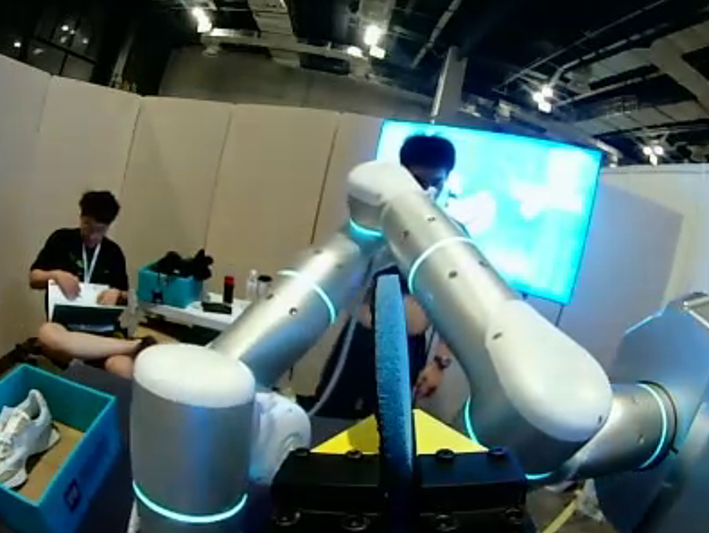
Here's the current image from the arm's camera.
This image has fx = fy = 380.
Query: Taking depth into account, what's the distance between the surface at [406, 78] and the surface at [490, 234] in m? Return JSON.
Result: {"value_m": 5.85}
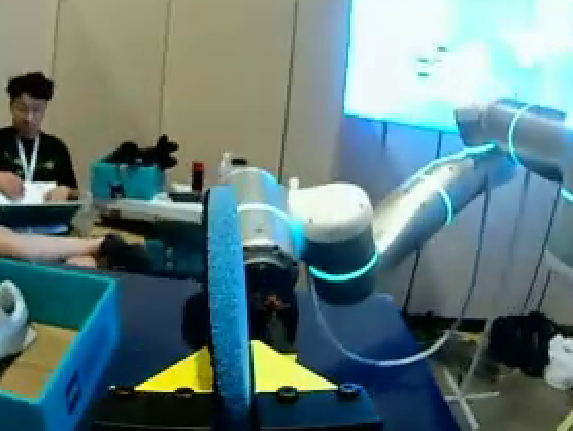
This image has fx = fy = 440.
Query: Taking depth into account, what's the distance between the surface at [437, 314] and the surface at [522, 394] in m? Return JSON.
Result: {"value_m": 0.74}
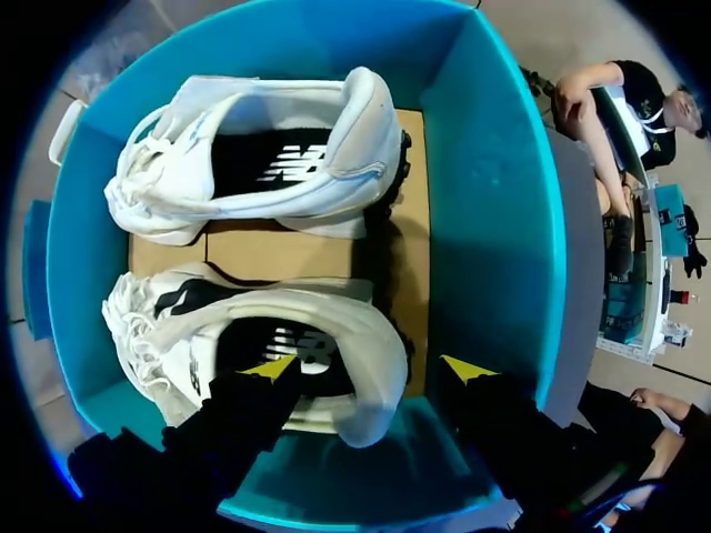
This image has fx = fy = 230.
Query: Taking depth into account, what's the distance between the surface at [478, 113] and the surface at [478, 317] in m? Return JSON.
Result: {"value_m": 0.12}
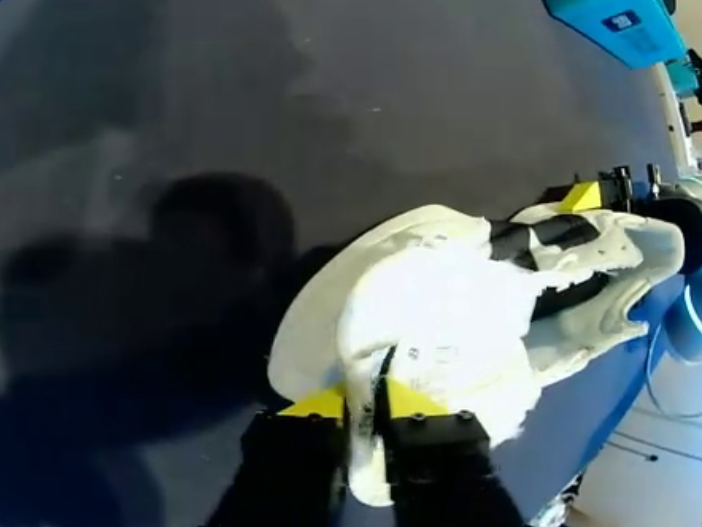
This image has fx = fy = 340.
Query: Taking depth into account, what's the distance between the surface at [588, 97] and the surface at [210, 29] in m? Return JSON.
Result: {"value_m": 0.41}
